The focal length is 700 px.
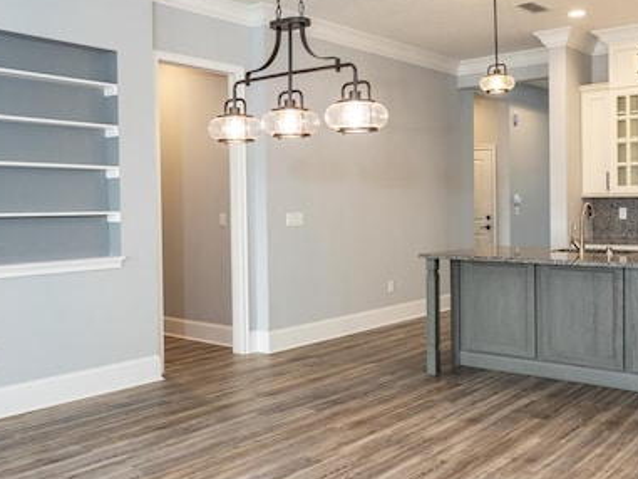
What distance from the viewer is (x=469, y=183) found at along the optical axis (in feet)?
27.2

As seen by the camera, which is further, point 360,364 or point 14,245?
point 360,364

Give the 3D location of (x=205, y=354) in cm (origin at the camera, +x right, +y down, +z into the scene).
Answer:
(-96, 97, 609)

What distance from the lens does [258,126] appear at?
148 inches

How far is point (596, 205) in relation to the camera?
697 cm

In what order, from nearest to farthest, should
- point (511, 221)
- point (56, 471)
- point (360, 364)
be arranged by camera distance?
point (56, 471), point (360, 364), point (511, 221)

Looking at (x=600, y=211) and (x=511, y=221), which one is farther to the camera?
(x=511, y=221)

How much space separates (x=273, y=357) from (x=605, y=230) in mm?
3634

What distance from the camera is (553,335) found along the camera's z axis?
15.2 ft

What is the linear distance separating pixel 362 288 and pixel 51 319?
3166mm

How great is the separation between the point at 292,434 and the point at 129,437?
2.92ft

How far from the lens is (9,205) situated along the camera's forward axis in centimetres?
462

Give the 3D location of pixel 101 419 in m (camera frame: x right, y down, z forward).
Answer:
(-1.28, 1.07, 4.33)

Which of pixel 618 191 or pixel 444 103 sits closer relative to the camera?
pixel 618 191

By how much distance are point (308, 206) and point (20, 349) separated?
2.72 metres

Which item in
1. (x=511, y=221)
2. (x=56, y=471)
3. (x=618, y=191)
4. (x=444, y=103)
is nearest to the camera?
(x=56, y=471)

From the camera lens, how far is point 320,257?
649 centimetres

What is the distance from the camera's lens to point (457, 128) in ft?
26.6

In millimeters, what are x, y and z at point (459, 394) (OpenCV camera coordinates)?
(925, 1013, 4552)

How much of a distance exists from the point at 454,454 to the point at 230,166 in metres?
3.39

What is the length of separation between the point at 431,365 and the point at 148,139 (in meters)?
2.61

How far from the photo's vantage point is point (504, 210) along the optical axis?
31.7ft

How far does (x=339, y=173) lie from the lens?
262 inches
